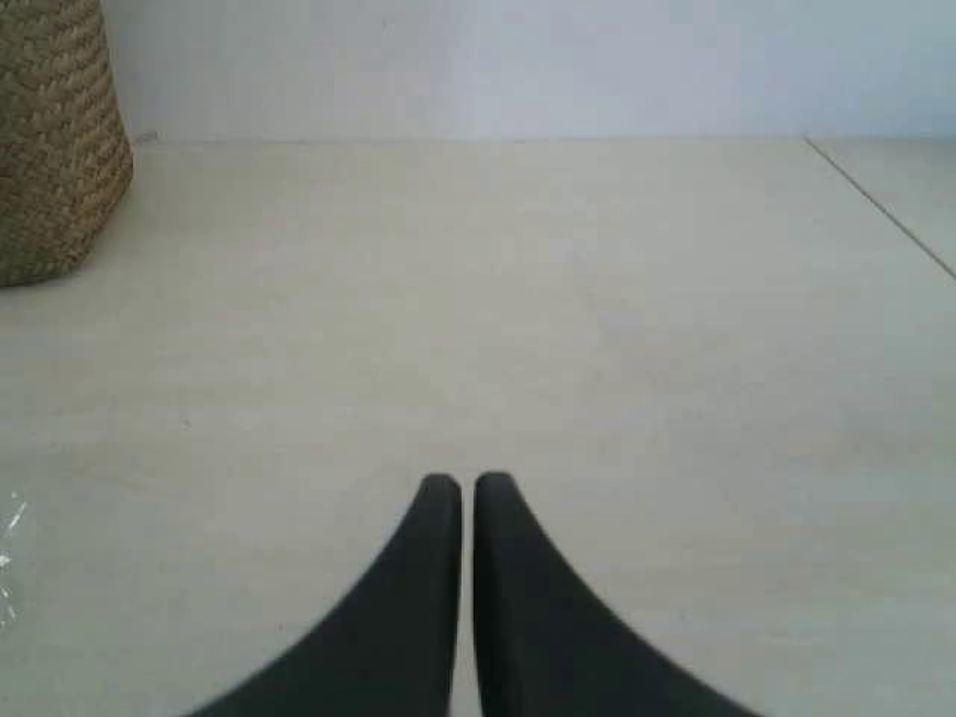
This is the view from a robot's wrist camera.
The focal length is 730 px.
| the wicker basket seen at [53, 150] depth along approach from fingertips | 34.8 centimetres |
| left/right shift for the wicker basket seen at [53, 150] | 24.4 centimetres to the left |
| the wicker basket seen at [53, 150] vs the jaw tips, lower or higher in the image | higher |
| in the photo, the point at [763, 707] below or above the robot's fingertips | below |
